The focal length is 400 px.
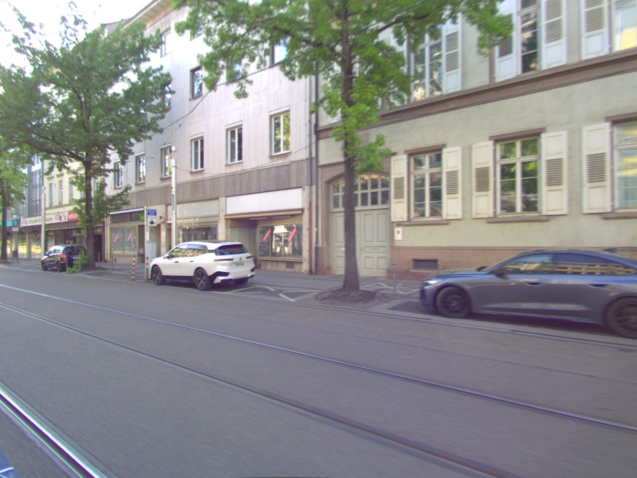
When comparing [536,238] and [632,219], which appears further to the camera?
[536,238]

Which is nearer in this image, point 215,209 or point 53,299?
point 53,299

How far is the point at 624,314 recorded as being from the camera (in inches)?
279

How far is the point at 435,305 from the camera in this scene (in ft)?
28.8

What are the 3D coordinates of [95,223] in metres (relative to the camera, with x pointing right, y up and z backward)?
(-12.84, 0.88, -21.93)

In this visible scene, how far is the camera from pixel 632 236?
35.9ft

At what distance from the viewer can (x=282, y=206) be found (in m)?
18.3

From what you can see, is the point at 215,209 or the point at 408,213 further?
the point at 215,209

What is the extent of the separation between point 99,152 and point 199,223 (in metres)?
6.44

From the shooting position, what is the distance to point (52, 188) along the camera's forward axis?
3629cm

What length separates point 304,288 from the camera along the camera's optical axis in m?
13.6

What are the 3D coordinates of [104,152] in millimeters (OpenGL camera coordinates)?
(-11692, 4578, -20875)

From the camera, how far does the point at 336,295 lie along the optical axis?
11.1m

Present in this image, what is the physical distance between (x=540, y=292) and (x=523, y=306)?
404 millimetres

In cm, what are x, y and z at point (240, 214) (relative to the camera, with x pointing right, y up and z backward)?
(-403, 122, -2008)

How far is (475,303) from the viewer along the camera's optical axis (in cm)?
849

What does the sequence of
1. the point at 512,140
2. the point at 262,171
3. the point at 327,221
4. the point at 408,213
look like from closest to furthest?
the point at 512,140 → the point at 408,213 → the point at 327,221 → the point at 262,171

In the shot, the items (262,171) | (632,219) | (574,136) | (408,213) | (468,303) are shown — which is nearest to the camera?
(468,303)

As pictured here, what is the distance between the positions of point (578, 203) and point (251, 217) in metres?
13.1

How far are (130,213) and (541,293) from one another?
2558 cm

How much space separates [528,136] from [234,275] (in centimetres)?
1016

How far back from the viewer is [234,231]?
69.6 feet

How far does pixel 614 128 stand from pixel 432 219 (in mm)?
5415
